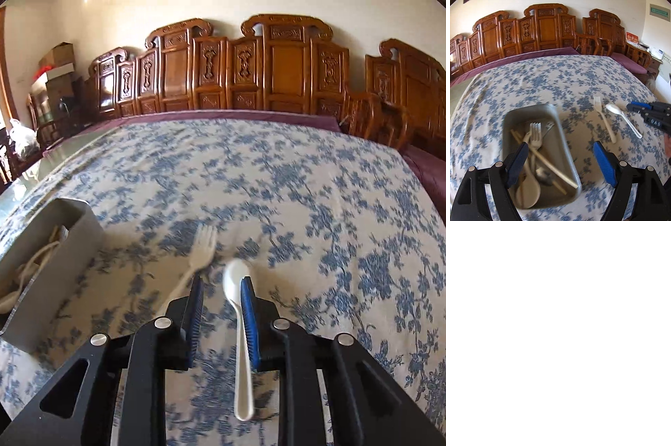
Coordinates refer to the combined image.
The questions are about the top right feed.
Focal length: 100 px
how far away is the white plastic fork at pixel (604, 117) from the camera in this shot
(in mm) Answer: 277
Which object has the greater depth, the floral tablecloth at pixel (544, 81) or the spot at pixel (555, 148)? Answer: floral tablecloth at pixel (544, 81)
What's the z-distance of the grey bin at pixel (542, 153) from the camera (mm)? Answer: 214
